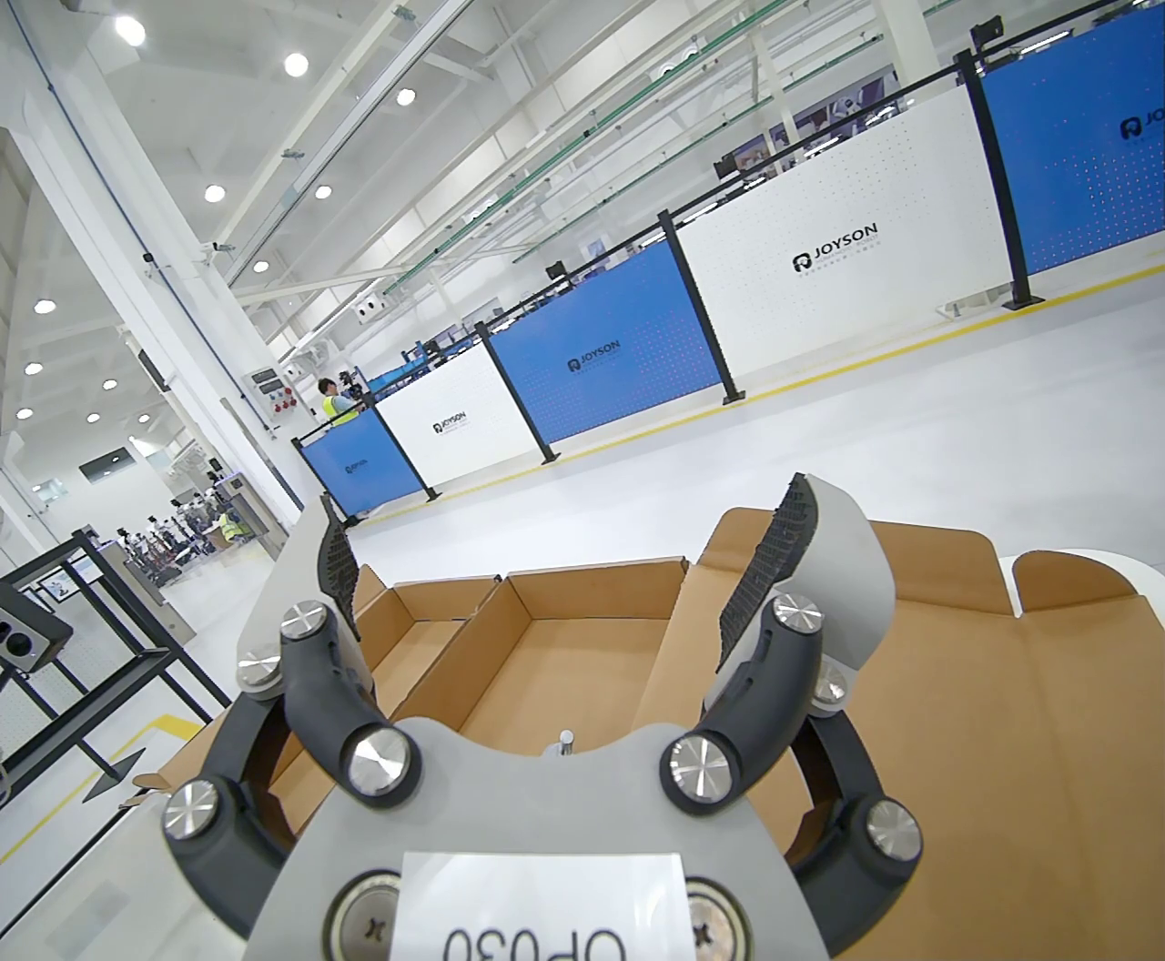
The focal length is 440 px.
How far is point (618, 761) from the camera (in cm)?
6.0
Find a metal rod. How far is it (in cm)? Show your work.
Location: (734, 395)
Edge pixels: (666, 210), (735, 400)
Size in pixels = sqrt((735 - 666)**2 + (400 - 210)**2) = 202 px
True size ~ 108.7 cm
Distance from the camera = focal length * true size / size in pixels = 440 * 108.7 / 202 = 236.8 cm
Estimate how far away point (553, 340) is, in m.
2.654
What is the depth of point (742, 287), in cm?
234.2
